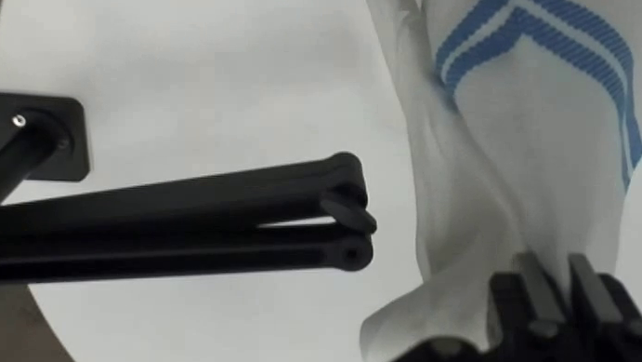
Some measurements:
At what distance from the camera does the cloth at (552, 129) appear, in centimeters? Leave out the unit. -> 17.1
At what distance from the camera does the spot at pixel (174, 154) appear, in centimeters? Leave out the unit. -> 64.9
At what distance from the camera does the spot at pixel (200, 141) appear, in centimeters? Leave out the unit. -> 64.3
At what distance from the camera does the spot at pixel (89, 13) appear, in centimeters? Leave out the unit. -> 60.2
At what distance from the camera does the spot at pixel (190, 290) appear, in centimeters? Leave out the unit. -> 70.8
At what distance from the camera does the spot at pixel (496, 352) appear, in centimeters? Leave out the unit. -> 12.6
